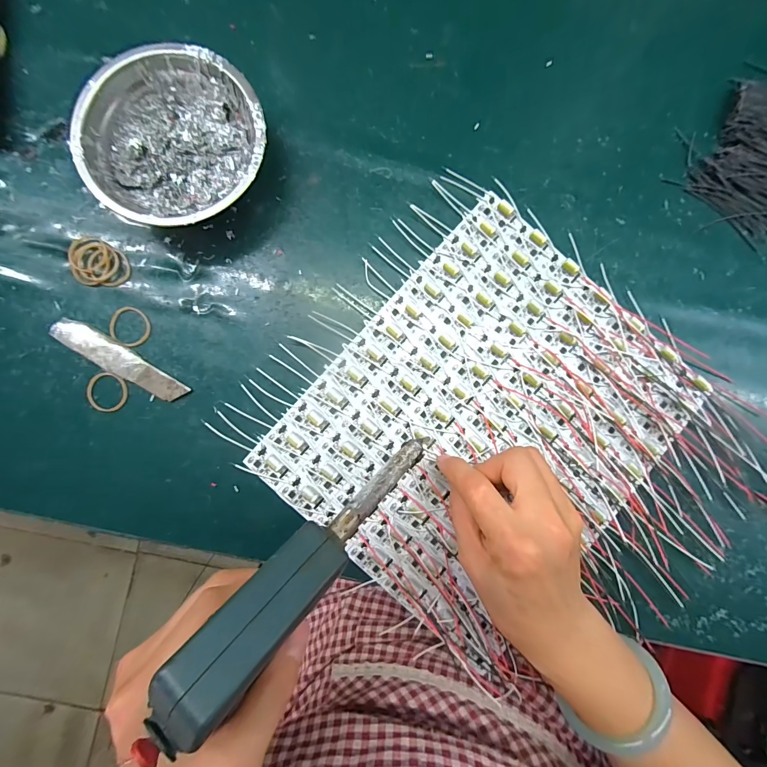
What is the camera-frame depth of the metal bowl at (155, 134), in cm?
26.8
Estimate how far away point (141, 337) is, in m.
0.278
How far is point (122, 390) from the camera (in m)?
0.275
